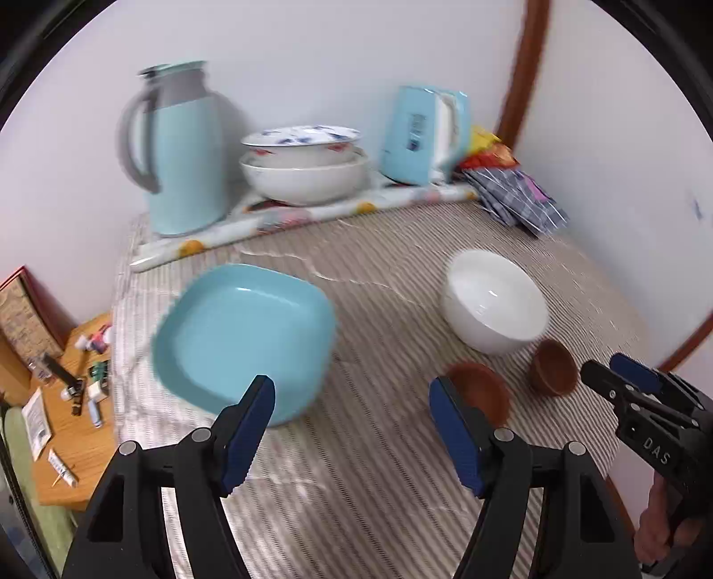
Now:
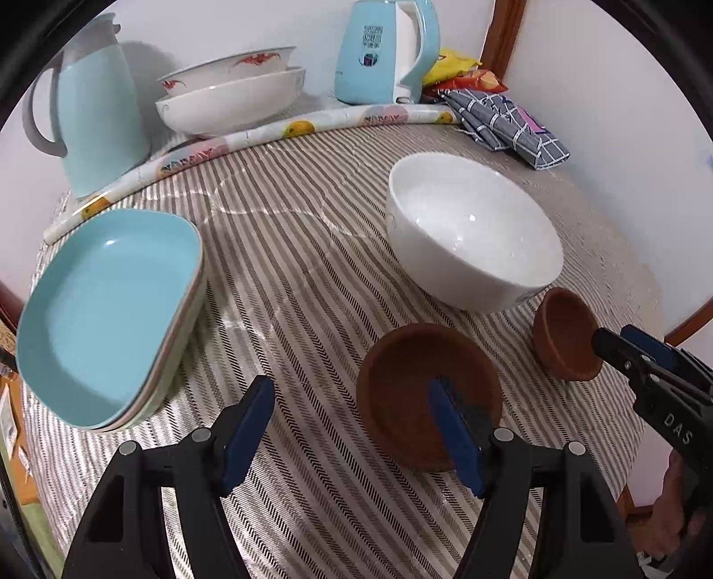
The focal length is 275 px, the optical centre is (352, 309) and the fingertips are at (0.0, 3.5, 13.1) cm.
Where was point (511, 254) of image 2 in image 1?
[515, 317]
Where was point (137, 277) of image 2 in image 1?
[265, 321]
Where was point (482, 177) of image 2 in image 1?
[500, 265]
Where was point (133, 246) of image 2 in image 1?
[261, 297]
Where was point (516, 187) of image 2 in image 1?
[521, 270]
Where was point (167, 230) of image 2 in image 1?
[295, 289]
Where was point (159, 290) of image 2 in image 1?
[290, 334]
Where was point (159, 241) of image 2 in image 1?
[286, 297]
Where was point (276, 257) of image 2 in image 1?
[367, 317]
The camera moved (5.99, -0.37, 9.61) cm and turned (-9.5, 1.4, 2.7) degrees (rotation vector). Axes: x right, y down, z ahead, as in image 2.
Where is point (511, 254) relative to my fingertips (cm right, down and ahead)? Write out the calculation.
In image 1: (515, 317)
Lens distortion: too large to triangulate
Estimated depth ~ 16.8 cm
Right of the camera ~ 11.3 cm
Down from the camera ~ -3.9 cm
Offset = (right, down, depth) - fingertips = (11.3, -3.9, 16.8) - (0.0, 3.5, 13.1) = (11.3, -7.4, 3.7) cm
If I closed now, would that point be between the fingertips? no
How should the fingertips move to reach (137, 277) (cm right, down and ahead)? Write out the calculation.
In image 1: (265, 321)
Lens distortion: too large to triangulate
Estimated depth ~ 14.4 cm
Right of the camera ~ -14.7 cm
Down from the camera ~ -2.2 cm
Offset = (right, down, depth) - fingertips = (-14.7, -2.2, 14.4) - (0.0, 3.5, 13.1) = (-14.7, -5.7, 1.3) cm
If I closed now, would that point be between the fingertips? no
